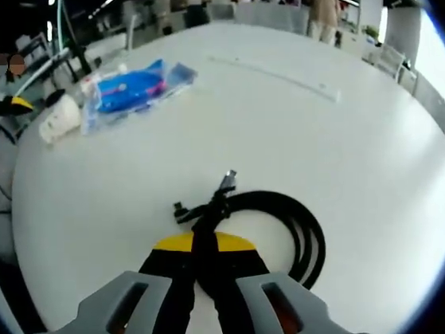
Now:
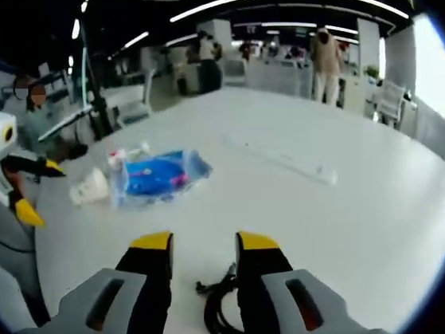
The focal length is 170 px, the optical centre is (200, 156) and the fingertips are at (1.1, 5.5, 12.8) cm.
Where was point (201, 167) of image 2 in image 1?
[183, 73]
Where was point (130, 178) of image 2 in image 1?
[102, 98]
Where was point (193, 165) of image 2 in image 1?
[174, 74]
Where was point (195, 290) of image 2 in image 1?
[173, 216]
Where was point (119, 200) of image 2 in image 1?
[90, 122]
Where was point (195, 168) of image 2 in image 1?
[176, 75]
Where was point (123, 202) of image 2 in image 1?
[95, 124]
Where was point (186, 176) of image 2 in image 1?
[165, 83]
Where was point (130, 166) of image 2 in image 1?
[103, 83]
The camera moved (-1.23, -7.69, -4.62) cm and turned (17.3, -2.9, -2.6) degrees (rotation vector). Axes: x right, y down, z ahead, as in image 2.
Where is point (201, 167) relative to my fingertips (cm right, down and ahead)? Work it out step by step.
Same point in image 1: (183, 73)
Lens distortion: too large to triangulate
Estimated depth: about 34.1 cm
Right of the camera: about 0.1 cm
Down from the camera: about 2.0 cm
From the fingertips = (right, down, depth) - fingertips = (0.1, 2.0, 34.1) - (1.1, 5.5, 12.8) = (-1.0, -3.5, 21.3) cm
Is that point where the fingertips would close? no
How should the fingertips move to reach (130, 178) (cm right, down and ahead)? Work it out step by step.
Same point in image 1: (102, 98)
Lens distortion: too large to triangulate
Estimated depth: about 33.4 cm
Right of the camera: about -14.9 cm
Down from the camera: about 4.7 cm
From the fingertips = (right, down, depth) - fingertips = (-14.9, 4.7, 33.4) - (1.1, 5.5, 12.8) = (-16.0, -0.8, 20.6) cm
Is that point where the fingertips would close? no
